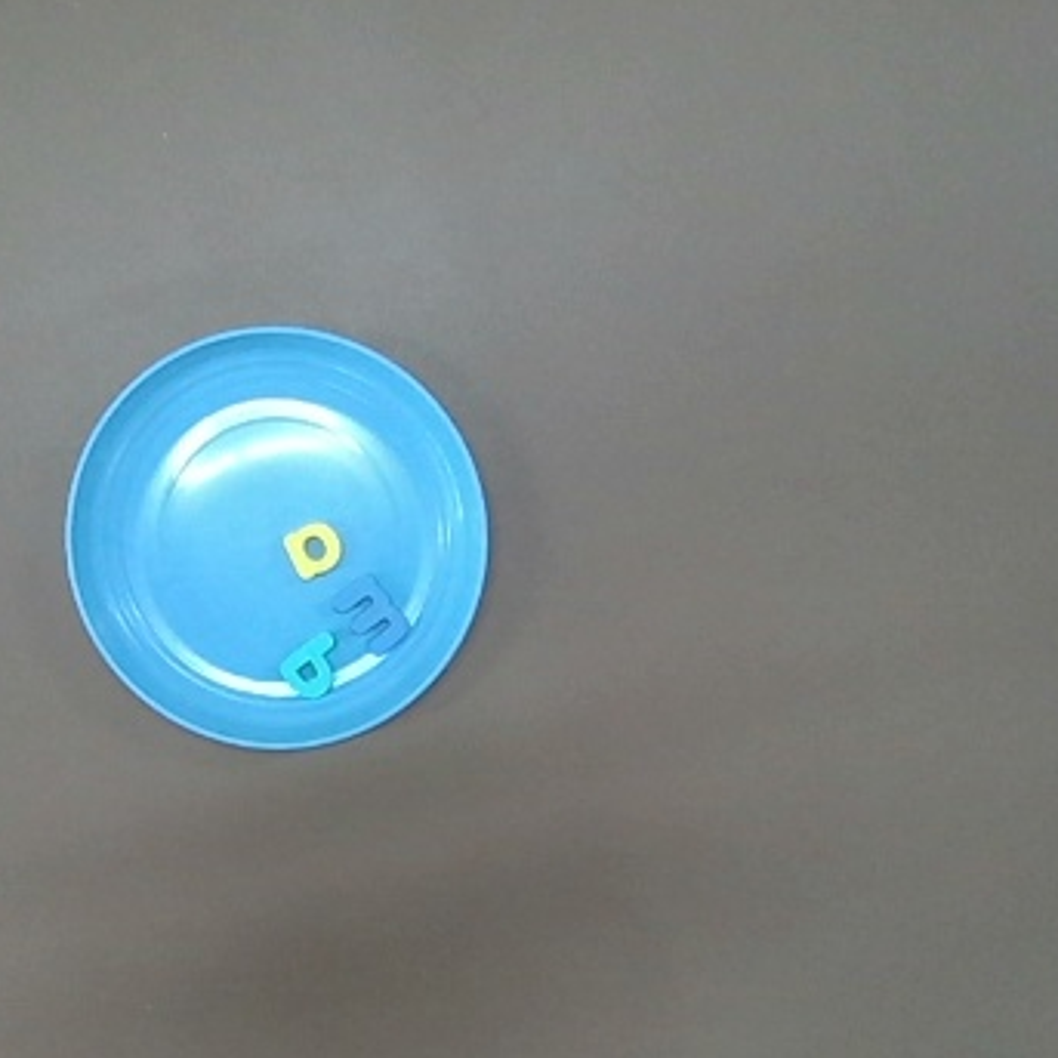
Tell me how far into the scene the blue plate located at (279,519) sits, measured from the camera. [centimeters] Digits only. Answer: 57.6
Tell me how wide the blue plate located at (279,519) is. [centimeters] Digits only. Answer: 19.5
